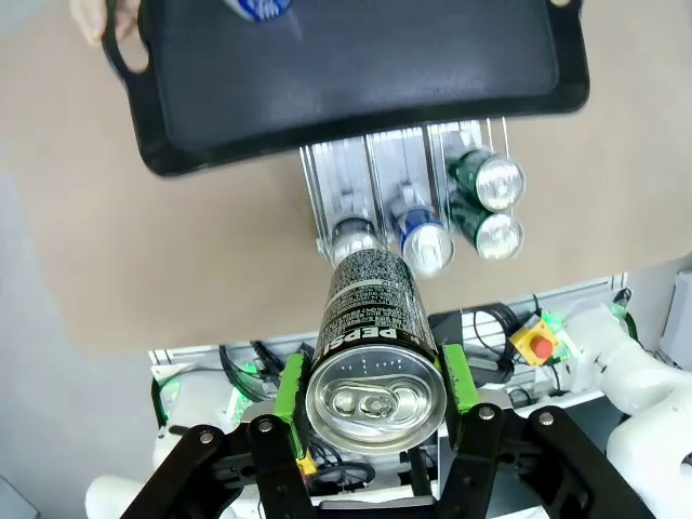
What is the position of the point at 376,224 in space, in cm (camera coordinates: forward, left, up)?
(49.9, -4.0, 5.1)

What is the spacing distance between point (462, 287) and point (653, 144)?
0.399m

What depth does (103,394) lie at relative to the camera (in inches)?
68.74

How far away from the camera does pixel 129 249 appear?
518 mm

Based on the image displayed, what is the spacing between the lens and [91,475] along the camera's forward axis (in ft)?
6.716

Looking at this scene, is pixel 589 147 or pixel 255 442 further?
pixel 589 147

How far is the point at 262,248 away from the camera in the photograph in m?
0.520

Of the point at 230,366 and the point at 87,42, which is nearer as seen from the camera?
the point at 87,42

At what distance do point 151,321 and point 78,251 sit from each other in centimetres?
16.6

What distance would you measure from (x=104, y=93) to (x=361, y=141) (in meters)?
0.364

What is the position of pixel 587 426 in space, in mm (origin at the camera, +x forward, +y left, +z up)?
(761, -585, -392)

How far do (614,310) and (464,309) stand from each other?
355 mm

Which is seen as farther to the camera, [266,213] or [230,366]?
[230,366]

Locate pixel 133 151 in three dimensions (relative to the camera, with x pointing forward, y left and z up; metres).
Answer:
(0.466, 0.289, 0.153)

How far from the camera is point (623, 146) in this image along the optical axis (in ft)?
1.525

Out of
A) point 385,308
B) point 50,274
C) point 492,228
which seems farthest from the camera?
point 50,274

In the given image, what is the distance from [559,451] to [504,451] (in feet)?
0.056

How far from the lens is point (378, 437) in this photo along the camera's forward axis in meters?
0.131

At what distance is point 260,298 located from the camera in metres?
0.548

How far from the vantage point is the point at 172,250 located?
0.520 m

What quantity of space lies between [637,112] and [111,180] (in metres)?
0.784

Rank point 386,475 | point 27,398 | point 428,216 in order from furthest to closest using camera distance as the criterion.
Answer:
point 27,398, point 386,475, point 428,216

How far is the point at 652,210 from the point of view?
0.499 m
